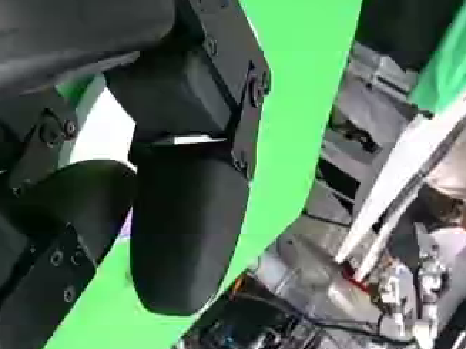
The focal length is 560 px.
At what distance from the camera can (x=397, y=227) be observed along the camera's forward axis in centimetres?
268.0

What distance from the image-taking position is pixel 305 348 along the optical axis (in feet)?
9.068

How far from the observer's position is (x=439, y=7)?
95.1 cm

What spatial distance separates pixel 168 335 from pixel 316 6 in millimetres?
475

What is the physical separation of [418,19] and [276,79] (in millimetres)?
513

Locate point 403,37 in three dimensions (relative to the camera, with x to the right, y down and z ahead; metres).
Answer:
(0.301, -0.243, 1.030)

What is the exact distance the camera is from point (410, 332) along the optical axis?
259.4 cm

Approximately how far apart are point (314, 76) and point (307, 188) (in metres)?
0.355

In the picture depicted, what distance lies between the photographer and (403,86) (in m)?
1.104

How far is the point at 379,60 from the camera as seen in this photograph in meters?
1.091

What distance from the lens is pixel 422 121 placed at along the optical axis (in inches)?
46.55

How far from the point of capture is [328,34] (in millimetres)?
641

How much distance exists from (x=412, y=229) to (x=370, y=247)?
214mm

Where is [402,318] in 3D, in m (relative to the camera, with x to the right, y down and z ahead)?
(0.771, 0.663, 2.618)

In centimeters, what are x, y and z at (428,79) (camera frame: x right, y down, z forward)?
(34.8, -17.1, 104.2)

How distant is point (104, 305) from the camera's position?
20.95 inches
